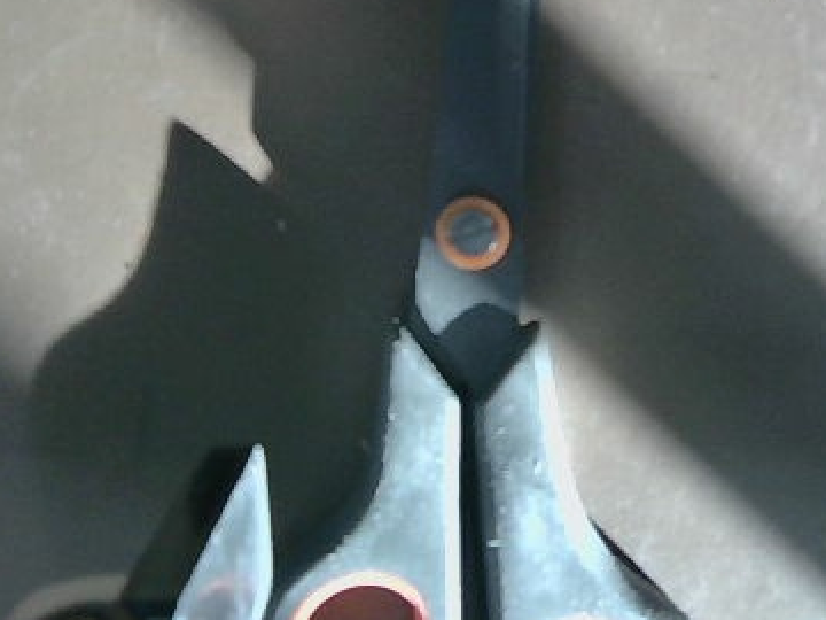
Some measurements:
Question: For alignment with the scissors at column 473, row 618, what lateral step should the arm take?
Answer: 0.017 metres to the left

